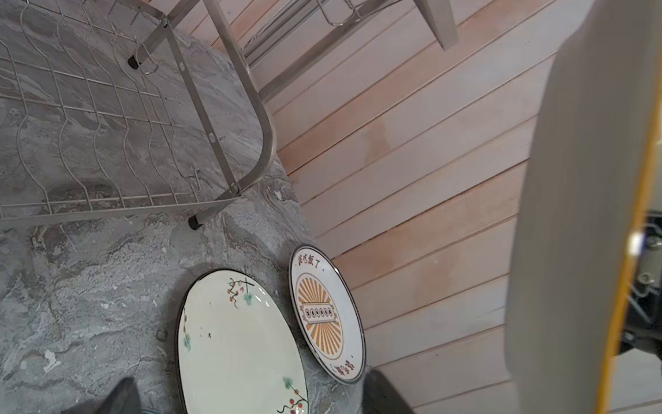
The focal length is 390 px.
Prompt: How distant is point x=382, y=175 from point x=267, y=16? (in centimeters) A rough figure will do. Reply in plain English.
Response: I'd say 38 cm.

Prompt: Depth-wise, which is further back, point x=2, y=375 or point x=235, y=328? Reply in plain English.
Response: Point x=235, y=328, by depth.

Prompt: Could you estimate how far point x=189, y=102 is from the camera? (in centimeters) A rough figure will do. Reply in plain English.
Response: 55 cm or so.

